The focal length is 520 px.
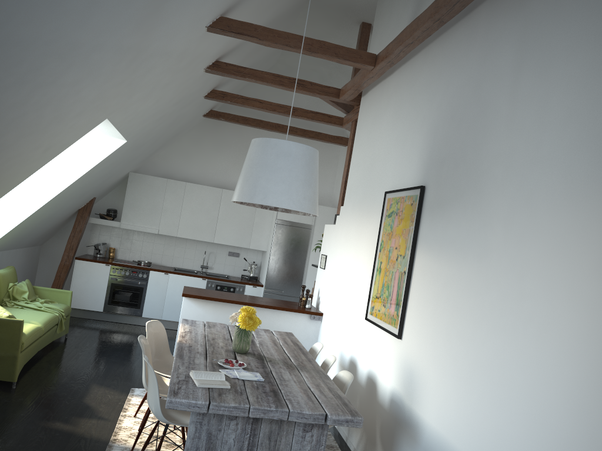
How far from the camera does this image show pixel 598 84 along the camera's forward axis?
2.34 metres

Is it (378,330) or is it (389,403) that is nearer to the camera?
(389,403)

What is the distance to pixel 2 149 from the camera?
3.84 m

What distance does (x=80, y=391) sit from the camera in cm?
487

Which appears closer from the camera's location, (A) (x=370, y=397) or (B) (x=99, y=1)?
(B) (x=99, y=1)

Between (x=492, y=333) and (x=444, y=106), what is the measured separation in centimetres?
184

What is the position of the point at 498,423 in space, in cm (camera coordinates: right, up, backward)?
(100, -100, -263)

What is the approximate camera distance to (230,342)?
443cm

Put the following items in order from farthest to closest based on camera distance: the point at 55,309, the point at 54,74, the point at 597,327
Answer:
the point at 55,309
the point at 54,74
the point at 597,327

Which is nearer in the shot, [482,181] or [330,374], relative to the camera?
[482,181]

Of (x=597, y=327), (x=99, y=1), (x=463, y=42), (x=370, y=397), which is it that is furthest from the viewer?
(x=370, y=397)

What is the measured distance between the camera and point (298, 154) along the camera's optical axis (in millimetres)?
3892

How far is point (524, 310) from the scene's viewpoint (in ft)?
8.46

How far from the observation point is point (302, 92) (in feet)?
20.5

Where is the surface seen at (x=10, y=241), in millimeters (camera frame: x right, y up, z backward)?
(-3699, -198, -6634)

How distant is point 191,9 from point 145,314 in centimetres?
532

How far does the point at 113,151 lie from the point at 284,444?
4501mm

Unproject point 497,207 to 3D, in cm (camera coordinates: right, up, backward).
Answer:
(112, 10, -298)

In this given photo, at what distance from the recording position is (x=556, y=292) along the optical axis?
93.7 inches

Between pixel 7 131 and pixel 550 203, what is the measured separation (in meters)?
3.48

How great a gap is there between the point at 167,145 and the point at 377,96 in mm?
4354

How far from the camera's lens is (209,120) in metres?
9.04

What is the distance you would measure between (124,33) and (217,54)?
2347 mm
